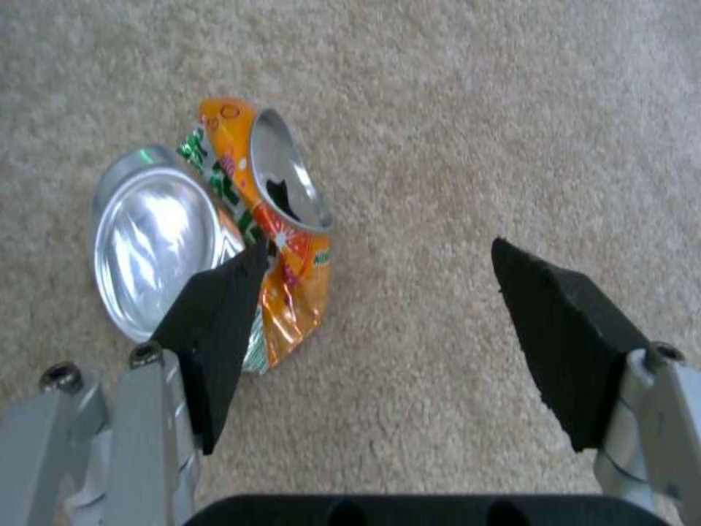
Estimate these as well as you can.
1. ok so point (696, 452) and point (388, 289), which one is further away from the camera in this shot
Point (388, 289).
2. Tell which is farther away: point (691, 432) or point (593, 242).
Point (593, 242).
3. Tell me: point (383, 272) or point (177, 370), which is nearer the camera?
Point (177, 370).
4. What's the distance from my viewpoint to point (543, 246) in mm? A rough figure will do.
252 millimetres.
